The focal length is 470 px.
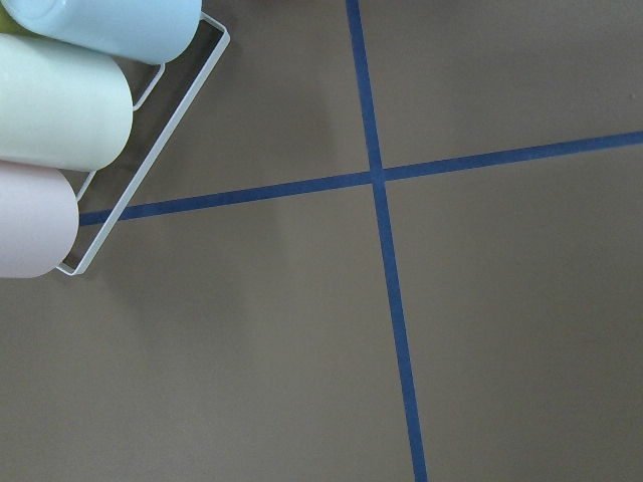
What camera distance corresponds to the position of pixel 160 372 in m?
0.382

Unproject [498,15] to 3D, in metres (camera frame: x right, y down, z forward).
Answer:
(0.140, -0.181, 0.370)

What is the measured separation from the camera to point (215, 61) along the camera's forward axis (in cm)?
37.3

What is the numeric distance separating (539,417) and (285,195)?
0.272 meters

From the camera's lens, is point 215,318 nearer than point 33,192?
No

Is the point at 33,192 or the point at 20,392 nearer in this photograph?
the point at 33,192

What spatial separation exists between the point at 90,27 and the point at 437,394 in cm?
34.4

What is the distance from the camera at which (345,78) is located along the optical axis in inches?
14.73

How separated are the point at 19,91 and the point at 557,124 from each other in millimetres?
365

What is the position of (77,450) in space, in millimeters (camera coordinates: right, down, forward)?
(-202, 171, 385)

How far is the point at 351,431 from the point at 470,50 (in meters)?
0.320

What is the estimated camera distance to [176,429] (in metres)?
0.383

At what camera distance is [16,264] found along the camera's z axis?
0.263m

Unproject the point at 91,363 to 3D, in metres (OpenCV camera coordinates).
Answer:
(-0.189, 0.098, 0.383)

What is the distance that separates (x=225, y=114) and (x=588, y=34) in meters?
0.295

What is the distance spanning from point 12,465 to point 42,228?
24.7cm

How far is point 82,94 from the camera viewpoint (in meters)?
0.258

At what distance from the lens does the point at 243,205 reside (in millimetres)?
378

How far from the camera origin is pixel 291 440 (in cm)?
38.1

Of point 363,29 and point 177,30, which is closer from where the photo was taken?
point 177,30

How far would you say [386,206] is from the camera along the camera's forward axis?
37.6 cm
